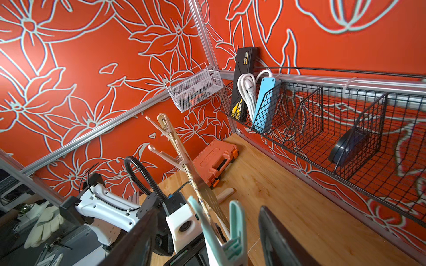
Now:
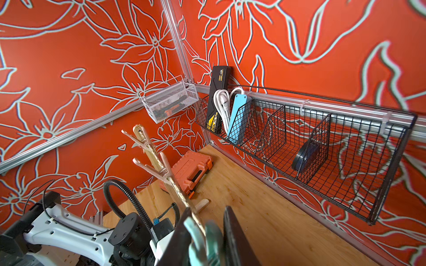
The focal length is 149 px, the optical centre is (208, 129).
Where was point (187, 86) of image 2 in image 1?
[211, 74]
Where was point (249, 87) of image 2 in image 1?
[278, 69]
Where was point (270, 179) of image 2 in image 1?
[303, 171]
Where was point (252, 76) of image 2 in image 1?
[282, 55]
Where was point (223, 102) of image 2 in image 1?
[249, 88]
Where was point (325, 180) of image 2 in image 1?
[375, 177]
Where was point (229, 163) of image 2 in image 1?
[256, 152]
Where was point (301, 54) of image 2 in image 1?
[347, 21]
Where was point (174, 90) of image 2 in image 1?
[198, 79]
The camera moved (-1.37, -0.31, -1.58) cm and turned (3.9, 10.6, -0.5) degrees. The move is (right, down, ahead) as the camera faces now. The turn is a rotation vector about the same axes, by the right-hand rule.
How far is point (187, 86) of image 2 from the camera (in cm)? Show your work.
Match in image 1: (211, 74)
Lens distortion: small
With the camera's turn undone = (211, 74) rotated by (-3.9, -10.6, 0.5) degrees = (184, 85)
Shift in x = 184 − 187 = -3 px, too small to triangulate
Depth ≈ 88.1 cm
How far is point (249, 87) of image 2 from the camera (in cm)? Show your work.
Match in image 1: (278, 69)
Lens distortion: small
With the camera's turn undone = (278, 69) rotated by (-3.9, -10.6, 0.5) degrees = (246, 84)
Shift in x = 246 − 249 = -3 px, too small to triangulate
Depth ≈ 54.6 cm
